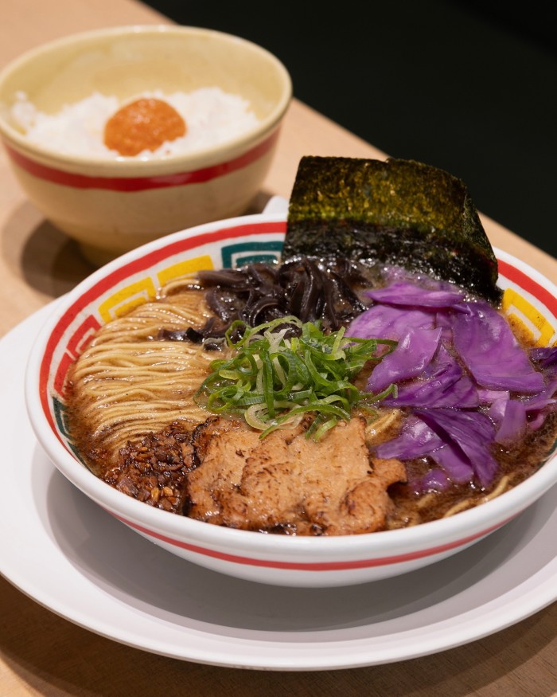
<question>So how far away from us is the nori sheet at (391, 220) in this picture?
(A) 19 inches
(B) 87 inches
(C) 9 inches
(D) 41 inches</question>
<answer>(A) 19 inches</answer>
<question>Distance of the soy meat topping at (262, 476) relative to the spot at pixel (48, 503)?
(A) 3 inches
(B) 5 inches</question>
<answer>(A) 3 inches</answer>
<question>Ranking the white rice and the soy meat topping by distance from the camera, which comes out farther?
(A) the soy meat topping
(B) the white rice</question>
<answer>(B) the white rice</answer>
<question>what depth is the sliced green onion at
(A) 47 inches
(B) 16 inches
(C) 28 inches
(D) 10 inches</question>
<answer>(B) 16 inches</answer>
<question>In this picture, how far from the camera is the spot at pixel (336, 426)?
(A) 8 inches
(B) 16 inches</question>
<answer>(B) 16 inches</answer>
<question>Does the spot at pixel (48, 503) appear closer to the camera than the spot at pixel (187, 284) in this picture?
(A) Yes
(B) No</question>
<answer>(A) Yes</answer>
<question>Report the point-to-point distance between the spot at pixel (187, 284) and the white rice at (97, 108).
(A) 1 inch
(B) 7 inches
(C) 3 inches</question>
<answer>(B) 7 inches</answer>
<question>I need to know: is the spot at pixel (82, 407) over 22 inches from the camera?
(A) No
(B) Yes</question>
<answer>(A) No</answer>
